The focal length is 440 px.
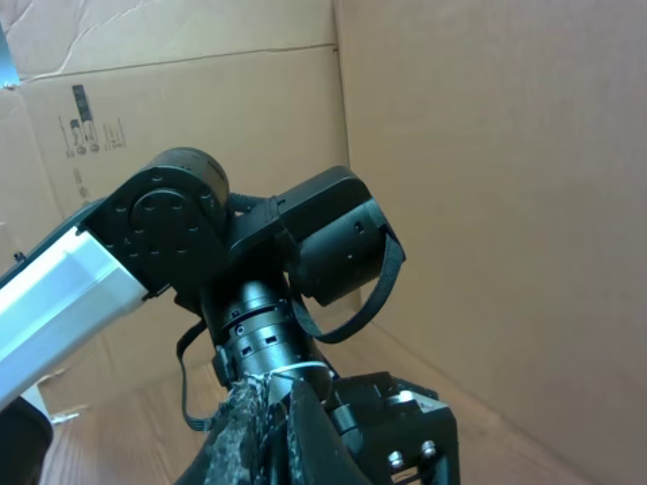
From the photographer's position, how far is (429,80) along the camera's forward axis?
72.3cm

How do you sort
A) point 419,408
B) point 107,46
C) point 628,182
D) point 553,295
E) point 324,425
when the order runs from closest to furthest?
point 324,425 < point 419,408 < point 628,182 < point 553,295 < point 107,46

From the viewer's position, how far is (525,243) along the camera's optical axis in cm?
64.3

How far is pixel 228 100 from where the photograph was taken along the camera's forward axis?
3.031 ft

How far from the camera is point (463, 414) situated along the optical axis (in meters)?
0.794

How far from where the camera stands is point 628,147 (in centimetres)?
49.1

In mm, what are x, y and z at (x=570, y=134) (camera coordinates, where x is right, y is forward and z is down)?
(292, 542, -129)

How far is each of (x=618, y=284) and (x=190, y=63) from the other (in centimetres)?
81.0

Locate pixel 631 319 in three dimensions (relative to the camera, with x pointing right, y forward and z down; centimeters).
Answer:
(35.8, 54.1, 9.1)

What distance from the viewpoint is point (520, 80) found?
579 millimetres

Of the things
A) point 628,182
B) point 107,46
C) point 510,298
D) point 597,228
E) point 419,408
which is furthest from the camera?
point 107,46

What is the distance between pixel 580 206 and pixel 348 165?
2.018 ft

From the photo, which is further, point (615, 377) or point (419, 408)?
point (615, 377)

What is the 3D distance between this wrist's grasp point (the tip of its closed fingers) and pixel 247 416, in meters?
0.022

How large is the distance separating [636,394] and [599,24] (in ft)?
1.410

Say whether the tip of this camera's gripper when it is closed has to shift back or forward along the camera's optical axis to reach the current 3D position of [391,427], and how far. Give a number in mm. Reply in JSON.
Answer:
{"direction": "forward", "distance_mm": 89}

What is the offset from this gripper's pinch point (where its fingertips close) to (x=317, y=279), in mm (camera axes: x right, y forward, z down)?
(5, 155, -13)

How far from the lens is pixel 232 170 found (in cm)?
96.5

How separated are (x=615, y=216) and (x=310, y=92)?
2.257ft

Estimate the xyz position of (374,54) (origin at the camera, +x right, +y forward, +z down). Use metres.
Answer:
(0.093, 0.829, -0.354)

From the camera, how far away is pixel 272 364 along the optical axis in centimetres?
22.7

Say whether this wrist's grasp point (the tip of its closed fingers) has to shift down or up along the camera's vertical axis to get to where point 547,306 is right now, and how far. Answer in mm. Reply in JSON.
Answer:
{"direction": "down", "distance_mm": 55}

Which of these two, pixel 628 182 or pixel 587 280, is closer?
pixel 628 182

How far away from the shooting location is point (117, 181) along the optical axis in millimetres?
847

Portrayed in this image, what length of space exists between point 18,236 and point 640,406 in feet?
3.316

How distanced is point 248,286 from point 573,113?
468 millimetres

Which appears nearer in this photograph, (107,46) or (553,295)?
(553,295)
